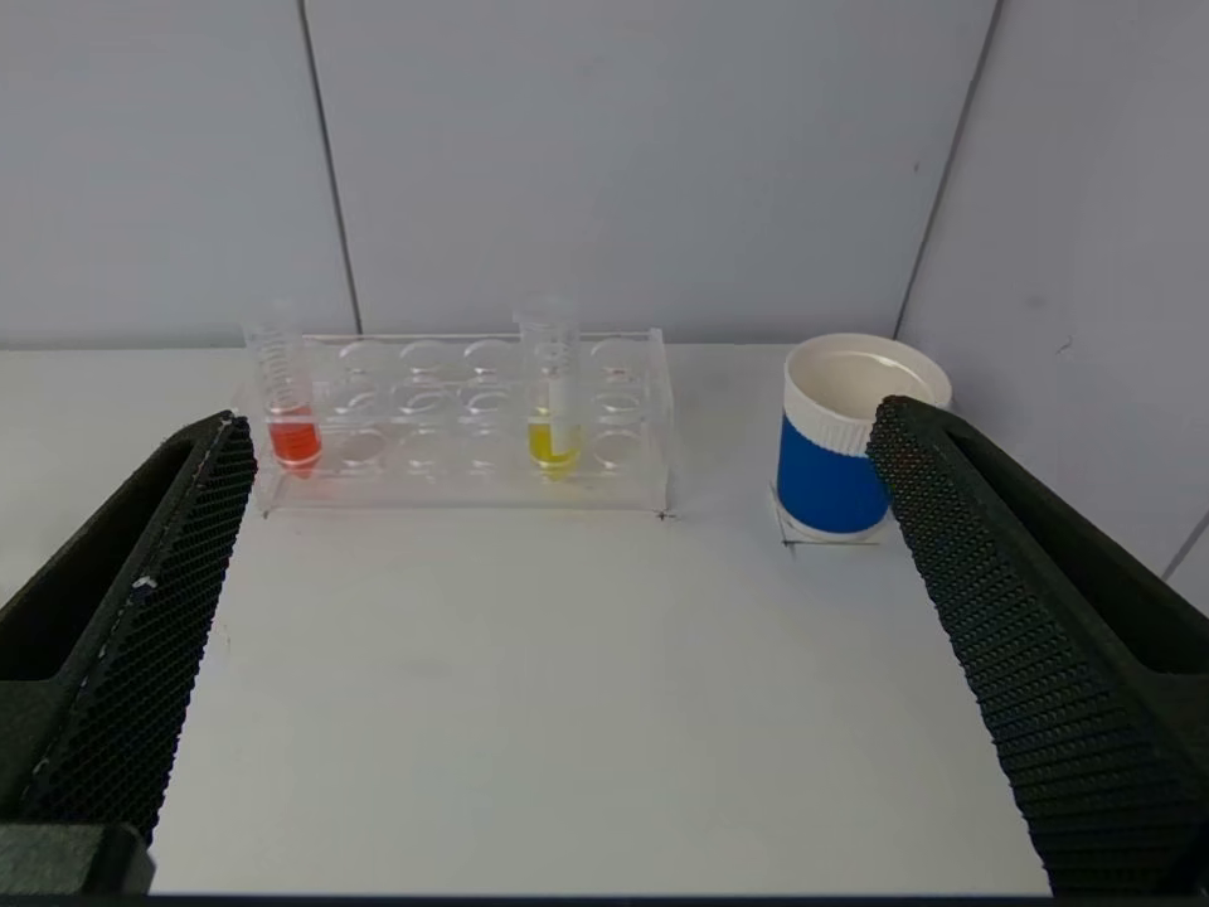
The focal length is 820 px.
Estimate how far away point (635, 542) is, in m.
0.45
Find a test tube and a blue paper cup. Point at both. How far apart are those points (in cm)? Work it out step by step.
Test tube: at (271, 344), depth: about 44.0 cm
Blue paper cup: at (848, 369), depth: about 42.3 cm
Difference across the image: about 30.3 cm
Depth difference = 44.0 - 42.3 = 1.7 cm
Straight-line distance = sqrt(difference across the image^2 + depth difference^2) = sqrt(30.3^2 + 1.7^2) = 30.3 cm
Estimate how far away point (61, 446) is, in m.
0.54
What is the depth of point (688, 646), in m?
0.40
